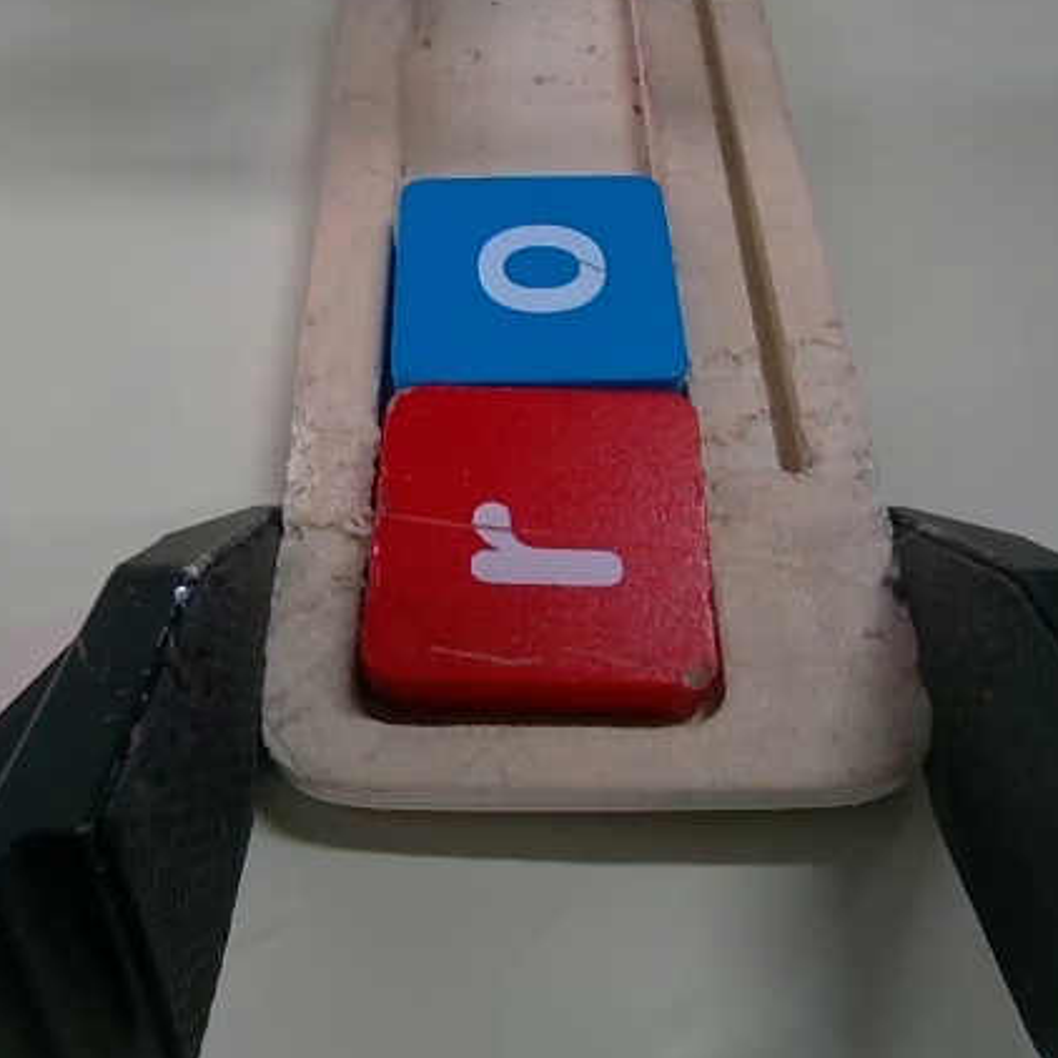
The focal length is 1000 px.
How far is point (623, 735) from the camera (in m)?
0.09
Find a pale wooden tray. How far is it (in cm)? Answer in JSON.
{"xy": [555, 16], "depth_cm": 14.7}
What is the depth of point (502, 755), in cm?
8.4
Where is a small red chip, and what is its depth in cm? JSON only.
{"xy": [537, 567], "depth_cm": 8.9}
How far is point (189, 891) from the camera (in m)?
0.07
